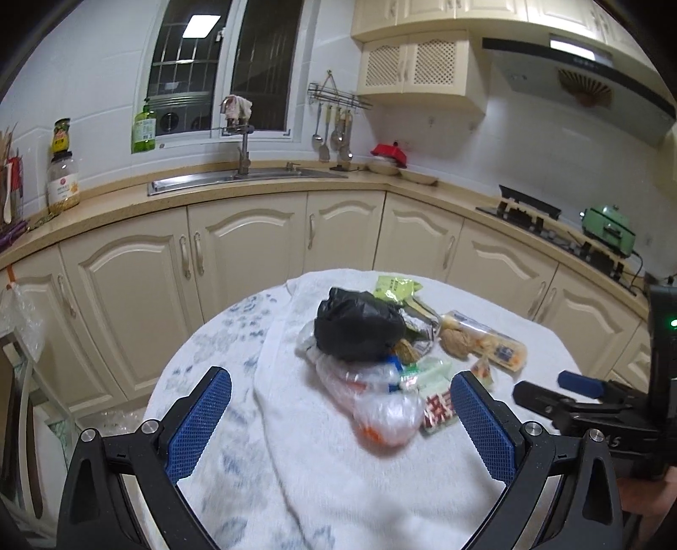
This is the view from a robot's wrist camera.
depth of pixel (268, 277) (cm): 100.9
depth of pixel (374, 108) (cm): 151.9
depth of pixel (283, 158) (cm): 136.5
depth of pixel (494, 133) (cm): 113.9
